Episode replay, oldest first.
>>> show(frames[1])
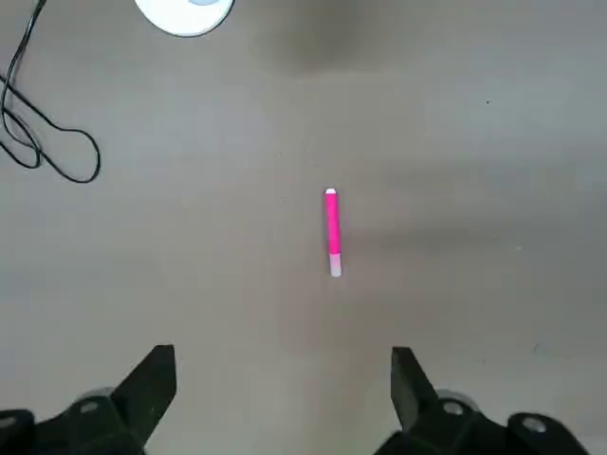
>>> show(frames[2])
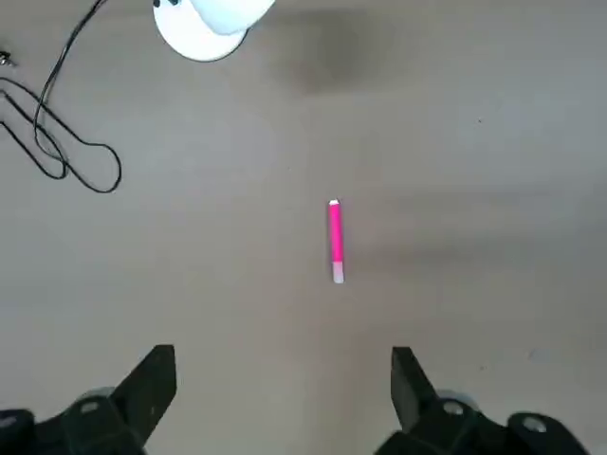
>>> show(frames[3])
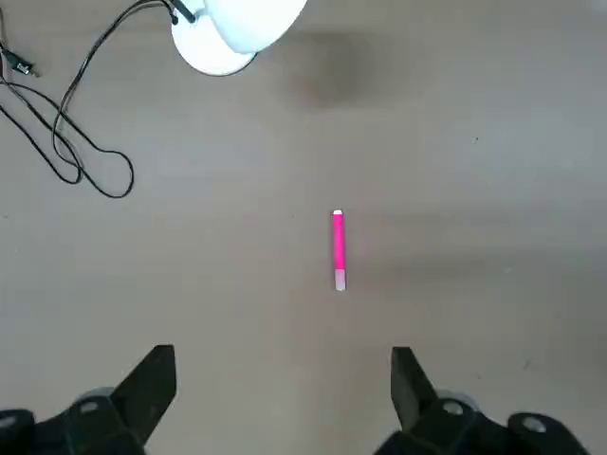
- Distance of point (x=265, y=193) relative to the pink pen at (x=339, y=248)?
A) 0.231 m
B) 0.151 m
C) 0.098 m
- B
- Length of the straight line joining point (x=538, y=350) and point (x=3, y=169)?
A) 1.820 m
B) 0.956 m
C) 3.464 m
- B
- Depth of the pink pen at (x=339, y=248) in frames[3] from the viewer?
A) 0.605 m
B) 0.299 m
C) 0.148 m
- A
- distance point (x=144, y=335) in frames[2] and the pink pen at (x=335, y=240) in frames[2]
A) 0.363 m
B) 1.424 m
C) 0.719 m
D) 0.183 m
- A
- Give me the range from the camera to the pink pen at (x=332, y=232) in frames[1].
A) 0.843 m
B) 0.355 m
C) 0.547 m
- C
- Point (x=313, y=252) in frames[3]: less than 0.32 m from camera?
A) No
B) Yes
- A
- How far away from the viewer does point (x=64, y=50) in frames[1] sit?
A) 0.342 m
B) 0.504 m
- B
